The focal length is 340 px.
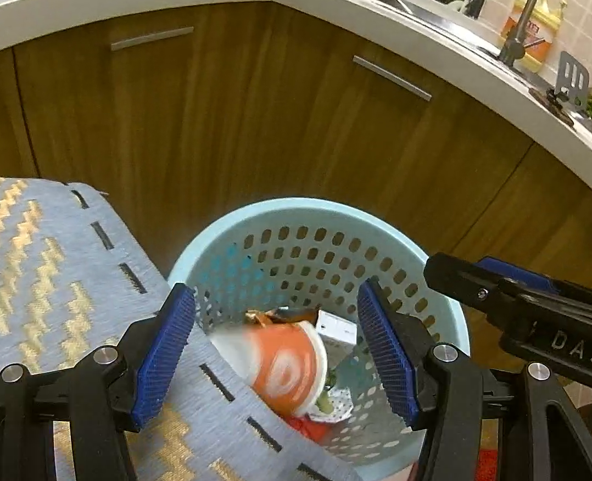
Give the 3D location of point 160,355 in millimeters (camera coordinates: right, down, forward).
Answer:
(-36, 32, 82)

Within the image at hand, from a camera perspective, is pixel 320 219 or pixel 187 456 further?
pixel 320 219

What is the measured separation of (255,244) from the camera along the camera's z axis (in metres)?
0.347

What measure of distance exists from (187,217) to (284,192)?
9.47 inches

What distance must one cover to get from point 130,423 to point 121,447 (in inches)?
0.44

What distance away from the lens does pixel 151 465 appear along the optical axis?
4.62 inches

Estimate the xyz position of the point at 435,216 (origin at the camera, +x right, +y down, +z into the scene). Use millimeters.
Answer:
(255, -39, 578)

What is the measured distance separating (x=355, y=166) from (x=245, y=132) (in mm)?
268

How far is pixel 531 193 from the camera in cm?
44.6

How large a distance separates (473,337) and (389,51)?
23.45 inches

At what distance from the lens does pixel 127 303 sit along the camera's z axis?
0.170 meters

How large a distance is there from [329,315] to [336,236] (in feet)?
0.345

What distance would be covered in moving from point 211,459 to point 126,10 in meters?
0.447

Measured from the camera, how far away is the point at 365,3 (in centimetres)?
45.0

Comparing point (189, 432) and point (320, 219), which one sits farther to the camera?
point (320, 219)

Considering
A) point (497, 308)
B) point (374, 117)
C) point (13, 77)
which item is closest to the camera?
point (497, 308)

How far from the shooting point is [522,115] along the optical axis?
38.1 cm

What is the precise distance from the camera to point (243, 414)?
16.2 cm

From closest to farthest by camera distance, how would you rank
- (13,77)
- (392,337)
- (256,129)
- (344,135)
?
(392,337)
(13,77)
(344,135)
(256,129)

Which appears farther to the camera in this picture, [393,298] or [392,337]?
[393,298]

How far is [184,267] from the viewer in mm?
261

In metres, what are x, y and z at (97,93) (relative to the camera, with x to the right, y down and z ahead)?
(-0.266, -0.192, 0.365)

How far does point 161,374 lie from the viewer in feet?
0.266
